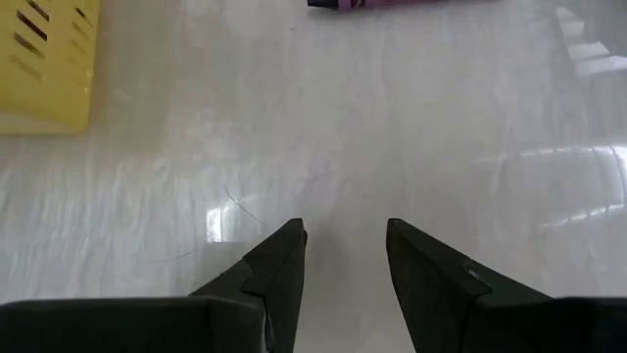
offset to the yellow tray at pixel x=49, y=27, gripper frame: 3.8 inches left, 2.6 inches up, 0.6 inches forward
